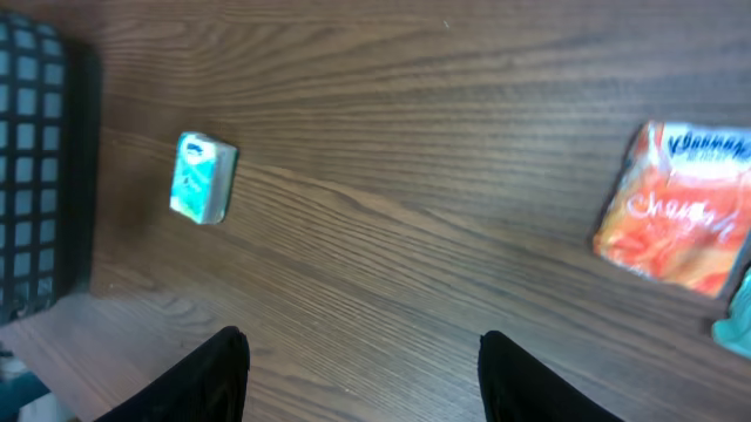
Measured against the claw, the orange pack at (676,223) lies right.
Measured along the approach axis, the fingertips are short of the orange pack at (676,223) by 88 millimetres.
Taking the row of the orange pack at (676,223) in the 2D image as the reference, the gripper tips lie below it.
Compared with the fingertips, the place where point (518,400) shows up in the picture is lower.
